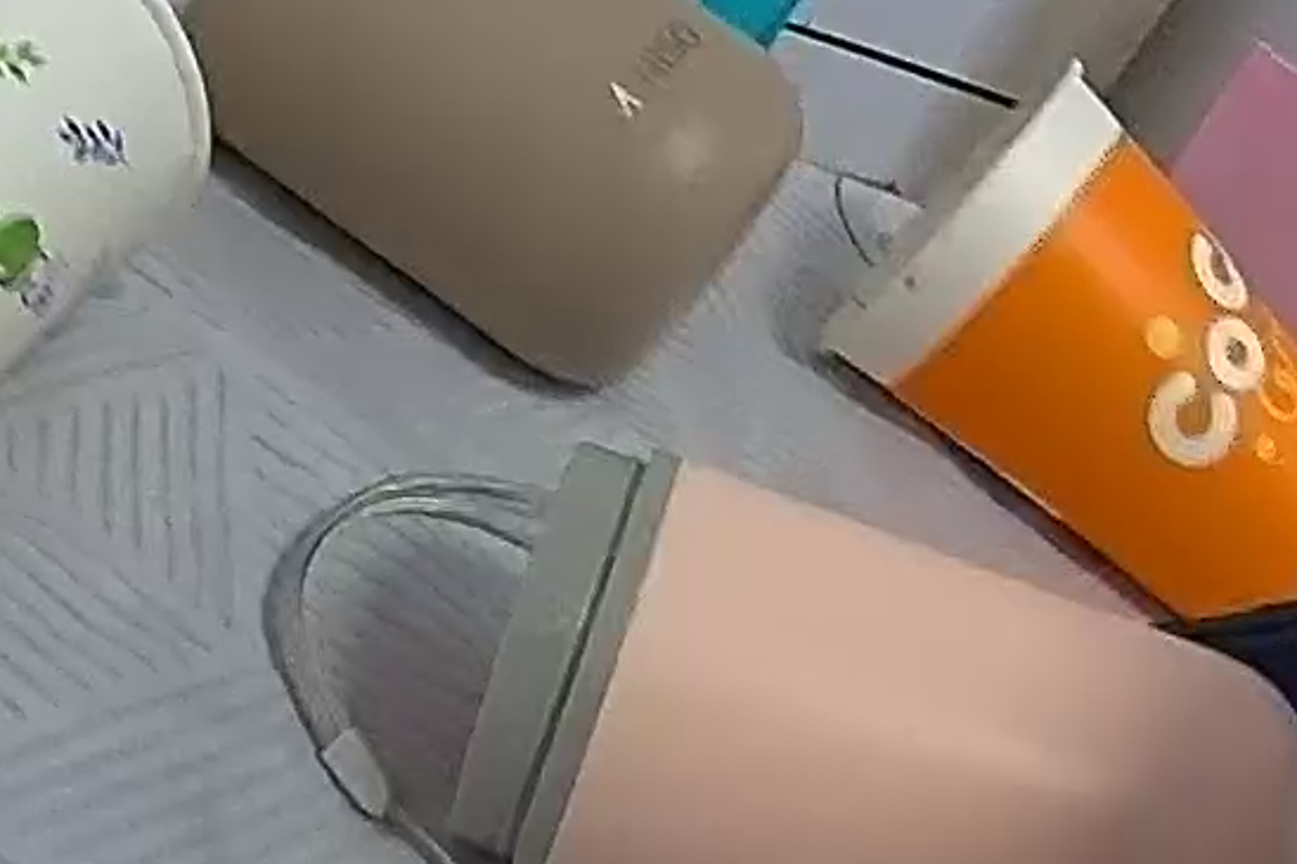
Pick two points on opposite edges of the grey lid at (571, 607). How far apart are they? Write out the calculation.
Physical size ~ 5.6 cm
Edge pixels: (489, 857), (624, 450)
Size in pixels = sqrt((624 - 489)**2 + (857 - 450)**2) = 429 px
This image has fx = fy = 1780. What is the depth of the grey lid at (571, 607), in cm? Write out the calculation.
Distance = focal length * physical size / size in pixels = 1780 * 5.6 / 429 = 23.2 cm
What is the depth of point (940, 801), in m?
0.214
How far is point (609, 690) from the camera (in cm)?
21.4
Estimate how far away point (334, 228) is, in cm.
34.2
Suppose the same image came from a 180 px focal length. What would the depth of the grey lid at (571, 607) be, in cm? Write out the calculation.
Distance = focal length * physical size / size in pixels = 180 * 5.6 / 429 = 2.3 cm
